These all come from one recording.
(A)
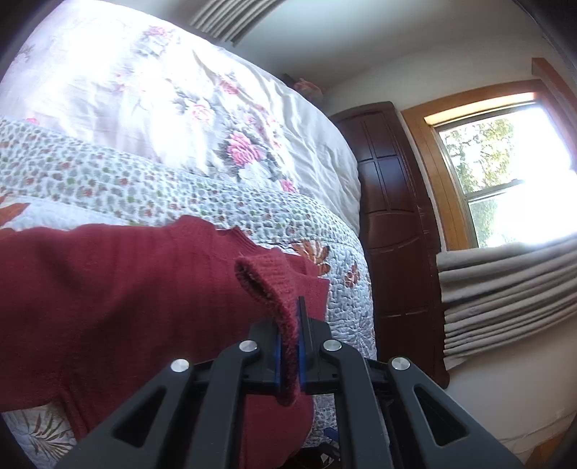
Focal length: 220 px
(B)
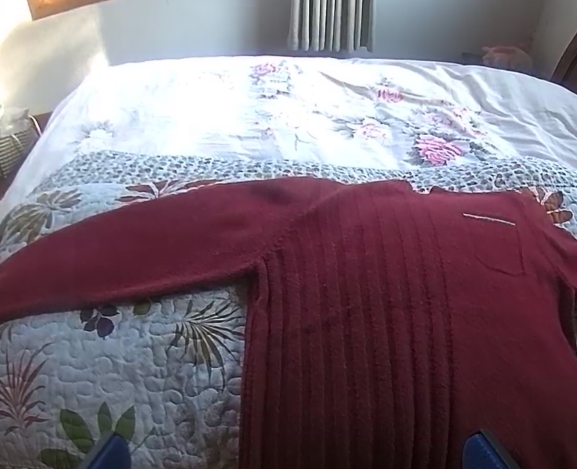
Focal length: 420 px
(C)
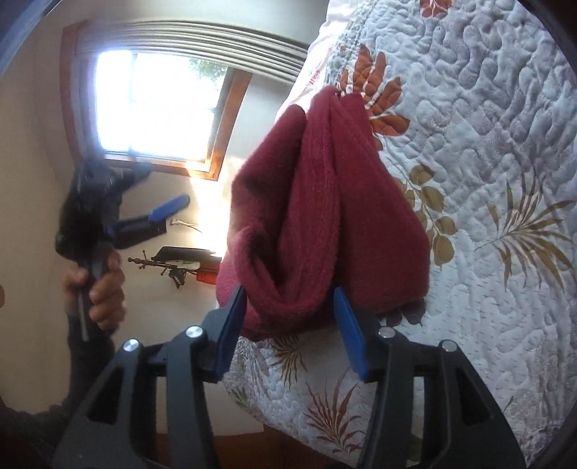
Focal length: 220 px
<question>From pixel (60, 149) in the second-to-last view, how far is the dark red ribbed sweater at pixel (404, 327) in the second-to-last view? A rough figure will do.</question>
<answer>115 cm</answer>
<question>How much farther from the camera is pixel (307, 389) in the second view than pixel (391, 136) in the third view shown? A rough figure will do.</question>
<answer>23 cm</answer>
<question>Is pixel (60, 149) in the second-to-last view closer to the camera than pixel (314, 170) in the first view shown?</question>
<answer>no</answer>
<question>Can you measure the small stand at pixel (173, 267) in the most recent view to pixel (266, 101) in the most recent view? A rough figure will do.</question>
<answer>205 cm</answer>
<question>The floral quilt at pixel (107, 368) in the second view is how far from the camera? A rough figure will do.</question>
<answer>43 cm</answer>
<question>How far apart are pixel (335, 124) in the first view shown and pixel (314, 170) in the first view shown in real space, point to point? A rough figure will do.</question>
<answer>79 cm</answer>
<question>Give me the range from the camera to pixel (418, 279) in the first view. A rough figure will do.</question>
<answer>99 cm</answer>
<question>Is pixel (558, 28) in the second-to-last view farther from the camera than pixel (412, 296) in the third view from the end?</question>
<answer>yes</answer>
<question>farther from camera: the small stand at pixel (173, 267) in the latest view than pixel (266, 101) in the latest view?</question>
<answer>yes</answer>
